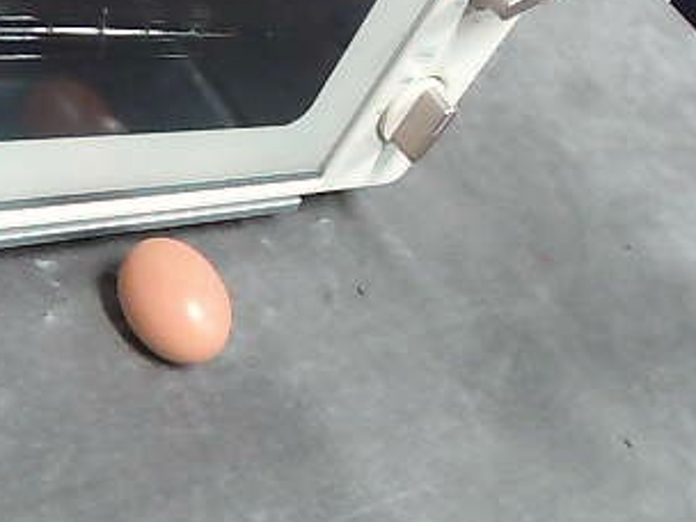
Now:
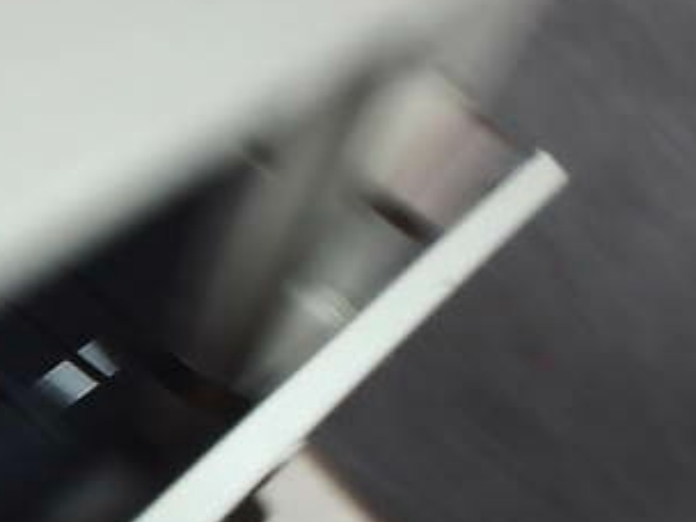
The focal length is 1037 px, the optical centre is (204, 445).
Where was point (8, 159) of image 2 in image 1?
out of view
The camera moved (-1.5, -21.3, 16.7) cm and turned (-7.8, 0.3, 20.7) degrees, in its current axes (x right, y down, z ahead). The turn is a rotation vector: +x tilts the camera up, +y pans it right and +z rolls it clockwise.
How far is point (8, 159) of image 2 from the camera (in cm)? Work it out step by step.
Match in image 1: out of view, so can't triangulate
Depth by eye ~ 13.0 cm
